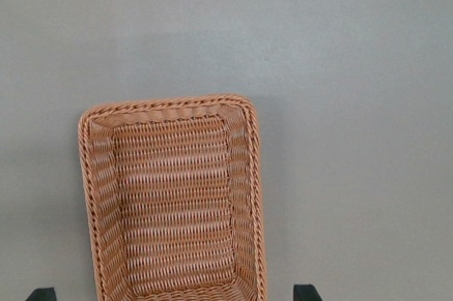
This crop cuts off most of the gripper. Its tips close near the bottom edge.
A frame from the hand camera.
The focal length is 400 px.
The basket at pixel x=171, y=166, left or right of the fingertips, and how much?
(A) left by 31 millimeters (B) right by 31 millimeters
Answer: A
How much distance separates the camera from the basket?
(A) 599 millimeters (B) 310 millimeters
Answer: A
